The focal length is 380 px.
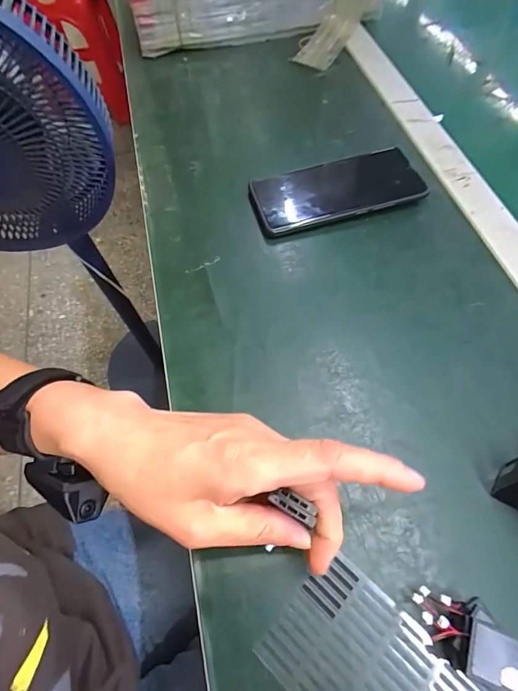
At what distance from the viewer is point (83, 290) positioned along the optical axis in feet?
3.911

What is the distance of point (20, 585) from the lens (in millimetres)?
239

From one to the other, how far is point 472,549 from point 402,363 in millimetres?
127

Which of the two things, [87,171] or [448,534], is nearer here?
[448,534]

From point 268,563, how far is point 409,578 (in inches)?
3.30

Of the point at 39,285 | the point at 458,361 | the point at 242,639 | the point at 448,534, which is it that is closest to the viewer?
the point at 242,639

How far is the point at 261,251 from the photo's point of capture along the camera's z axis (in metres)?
0.350

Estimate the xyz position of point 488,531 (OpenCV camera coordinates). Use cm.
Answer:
(14.4, 11.6, 23.6)

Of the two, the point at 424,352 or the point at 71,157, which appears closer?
the point at 424,352

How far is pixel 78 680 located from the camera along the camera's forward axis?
0.980 ft

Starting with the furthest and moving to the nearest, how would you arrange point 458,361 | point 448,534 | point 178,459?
1. point 458,361
2. point 448,534
3. point 178,459

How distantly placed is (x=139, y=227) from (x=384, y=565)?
1.295m

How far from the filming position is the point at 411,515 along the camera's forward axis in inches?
9.46

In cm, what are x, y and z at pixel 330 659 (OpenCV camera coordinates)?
(3.9, 17.3, 20.8)

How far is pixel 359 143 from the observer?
0.412 m

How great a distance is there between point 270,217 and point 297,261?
0.049 meters

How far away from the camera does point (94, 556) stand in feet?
1.250

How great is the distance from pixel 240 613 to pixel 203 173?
1.303 feet

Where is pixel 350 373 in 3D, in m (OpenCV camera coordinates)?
(0.070, 0.021, 0.286)

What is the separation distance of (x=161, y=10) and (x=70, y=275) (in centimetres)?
91.5

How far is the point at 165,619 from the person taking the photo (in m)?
0.368

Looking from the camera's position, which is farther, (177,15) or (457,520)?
(177,15)

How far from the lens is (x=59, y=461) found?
0.248m
